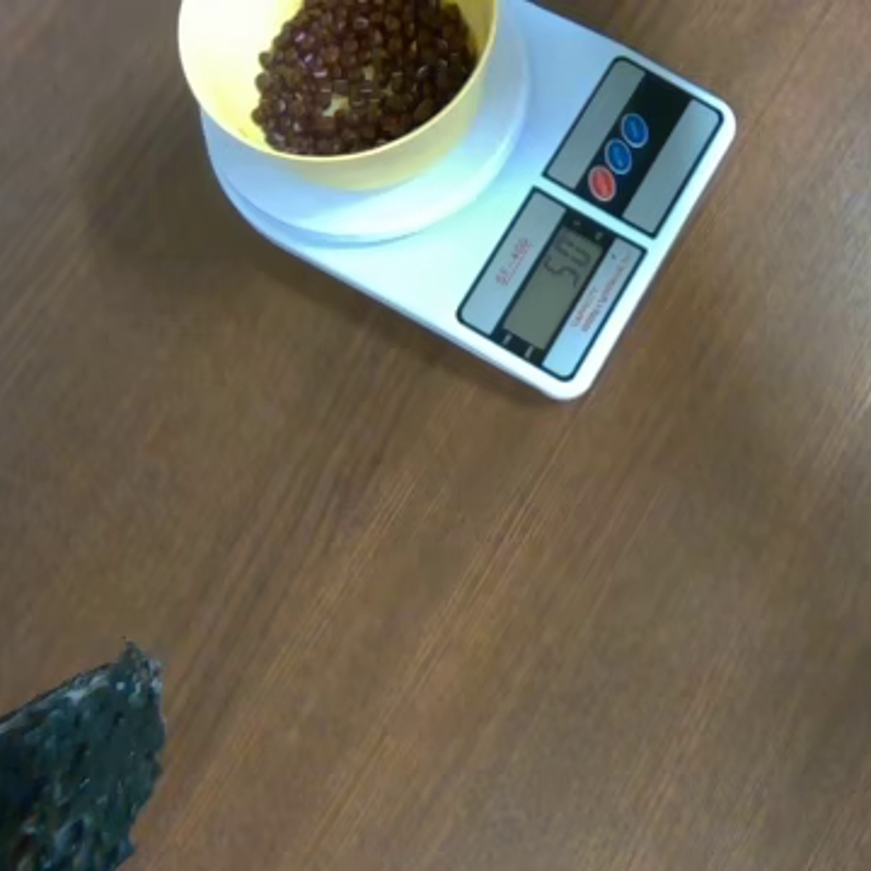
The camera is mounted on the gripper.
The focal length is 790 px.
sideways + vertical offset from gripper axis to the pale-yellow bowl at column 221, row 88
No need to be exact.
121 mm to the left, 60 mm up
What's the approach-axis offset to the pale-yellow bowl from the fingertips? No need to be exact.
259 mm
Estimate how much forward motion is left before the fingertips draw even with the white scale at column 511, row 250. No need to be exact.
261 mm
